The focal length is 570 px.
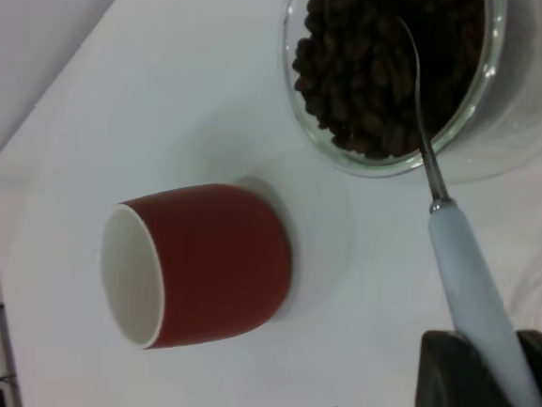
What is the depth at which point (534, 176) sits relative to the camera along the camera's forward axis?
0.224m

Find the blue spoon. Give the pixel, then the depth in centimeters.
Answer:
[451,240], 13.2 centimeters

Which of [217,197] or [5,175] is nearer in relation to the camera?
[217,197]

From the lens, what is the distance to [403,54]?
18.1 centimetres

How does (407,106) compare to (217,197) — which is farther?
(217,197)

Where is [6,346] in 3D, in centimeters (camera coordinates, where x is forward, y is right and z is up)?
(119.8, -55.9, -30.2)

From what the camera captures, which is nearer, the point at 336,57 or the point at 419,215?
the point at 336,57

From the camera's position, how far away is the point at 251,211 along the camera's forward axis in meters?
0.323

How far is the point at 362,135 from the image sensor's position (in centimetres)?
19.0

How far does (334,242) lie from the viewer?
1.011 feet

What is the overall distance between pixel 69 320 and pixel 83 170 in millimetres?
184

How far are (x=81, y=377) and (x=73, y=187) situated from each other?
211mm

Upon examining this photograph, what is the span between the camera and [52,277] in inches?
26.31

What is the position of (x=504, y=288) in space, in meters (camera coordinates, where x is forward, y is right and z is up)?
(0.237, 0.096, -0.035)

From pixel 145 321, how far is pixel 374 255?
0.134 m

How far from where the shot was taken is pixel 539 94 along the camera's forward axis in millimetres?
220

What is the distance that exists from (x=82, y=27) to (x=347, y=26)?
40.2 cm

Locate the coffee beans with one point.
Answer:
(366, 71)

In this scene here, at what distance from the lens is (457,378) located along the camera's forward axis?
102 millimetres
